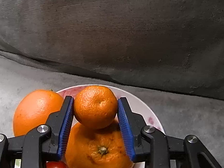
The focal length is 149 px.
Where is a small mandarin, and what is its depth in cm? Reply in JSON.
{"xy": [95, 107], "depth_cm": 10.7}
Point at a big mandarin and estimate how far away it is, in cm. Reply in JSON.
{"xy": [98, 154], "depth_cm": 10.6}
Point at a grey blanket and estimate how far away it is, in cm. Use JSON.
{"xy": [201, 128], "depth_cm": 14.6}
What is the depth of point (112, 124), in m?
0.128
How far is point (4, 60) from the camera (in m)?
0.341
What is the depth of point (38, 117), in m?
0.126
